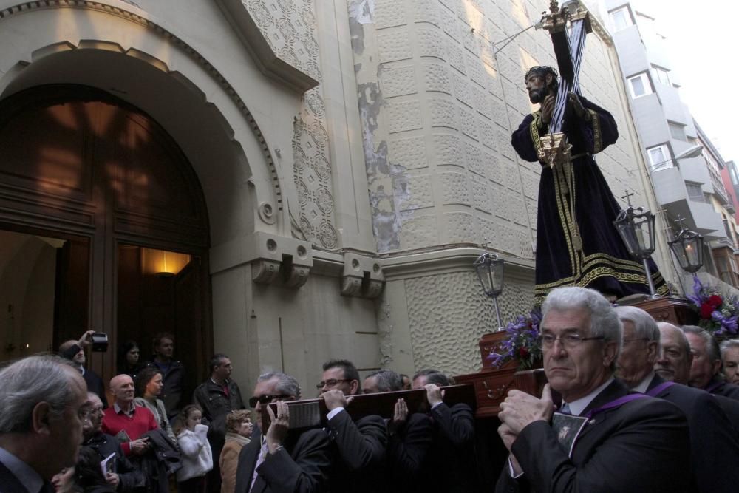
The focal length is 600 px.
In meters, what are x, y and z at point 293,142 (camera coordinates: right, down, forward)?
(-1.04, -1.43, 8.29)

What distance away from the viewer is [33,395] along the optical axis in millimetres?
1876

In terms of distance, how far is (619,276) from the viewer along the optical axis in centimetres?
492

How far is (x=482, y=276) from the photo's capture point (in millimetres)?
6246

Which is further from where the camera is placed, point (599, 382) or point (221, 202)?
point (221, 202)

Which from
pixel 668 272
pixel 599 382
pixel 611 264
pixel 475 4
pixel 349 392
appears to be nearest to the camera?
pixel 599 382

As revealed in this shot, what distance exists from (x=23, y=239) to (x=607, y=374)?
29.1 ft

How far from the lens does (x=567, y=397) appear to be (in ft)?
6.72

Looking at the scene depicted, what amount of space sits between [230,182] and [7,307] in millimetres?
3917

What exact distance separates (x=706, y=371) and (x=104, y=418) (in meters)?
4.37

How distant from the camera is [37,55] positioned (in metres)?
5.52

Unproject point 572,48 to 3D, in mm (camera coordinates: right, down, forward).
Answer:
(1868, -1823, 5543)

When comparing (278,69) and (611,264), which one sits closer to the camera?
(611,264)

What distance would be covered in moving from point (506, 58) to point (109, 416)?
11.5 metres

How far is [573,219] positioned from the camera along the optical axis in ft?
16.8

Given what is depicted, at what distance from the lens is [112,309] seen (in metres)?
6.50

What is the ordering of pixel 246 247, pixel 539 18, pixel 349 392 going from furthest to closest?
pixel 539 18, pixel 246 247, pixel 349 392

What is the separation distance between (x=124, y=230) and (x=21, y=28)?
91.2 inches

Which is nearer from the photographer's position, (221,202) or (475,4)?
(221,202)

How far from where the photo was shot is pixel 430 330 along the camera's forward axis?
891cm

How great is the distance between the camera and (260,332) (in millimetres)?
7043

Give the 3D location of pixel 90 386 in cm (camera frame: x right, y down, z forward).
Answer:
(-234, 117, 505)

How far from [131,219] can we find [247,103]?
2.01 m
